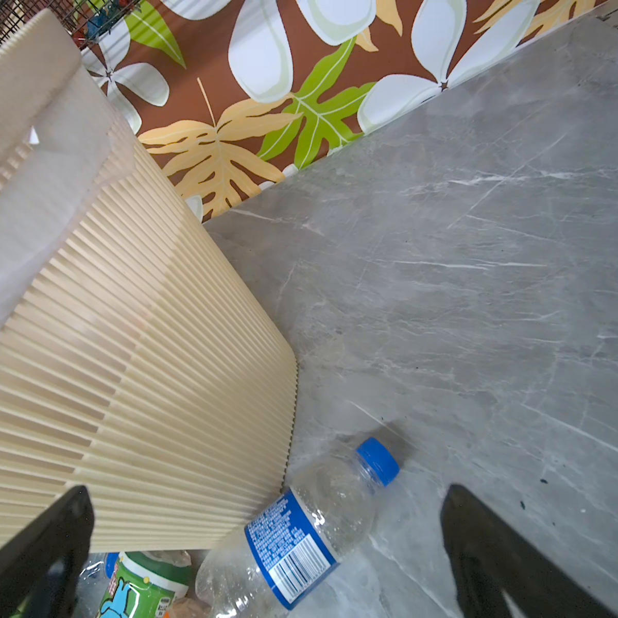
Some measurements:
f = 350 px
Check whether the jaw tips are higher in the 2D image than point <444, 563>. Yes.
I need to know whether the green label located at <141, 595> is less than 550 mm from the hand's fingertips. yes
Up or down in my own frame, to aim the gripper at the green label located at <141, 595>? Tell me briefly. Go down.
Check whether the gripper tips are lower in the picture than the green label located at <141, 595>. No.
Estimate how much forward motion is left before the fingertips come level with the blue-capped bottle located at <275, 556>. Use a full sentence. Along the tool axis, the blue-capped bottle located at <275, 556> sits beyond the tool tip by 6.8 cm.
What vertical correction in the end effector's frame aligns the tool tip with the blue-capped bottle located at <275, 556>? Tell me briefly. Move 14.5 cm down.
